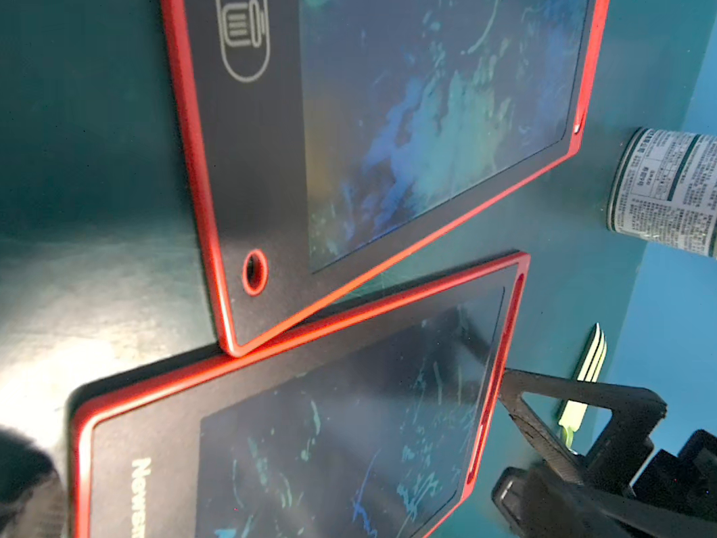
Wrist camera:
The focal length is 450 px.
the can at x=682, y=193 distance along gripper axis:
19.1 cm.
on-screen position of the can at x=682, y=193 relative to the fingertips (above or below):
Above.
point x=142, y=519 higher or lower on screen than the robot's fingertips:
Lower.
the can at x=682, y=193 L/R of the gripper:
Right.
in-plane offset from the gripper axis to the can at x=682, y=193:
Right 23.8 cm, then down 2.5 cm.
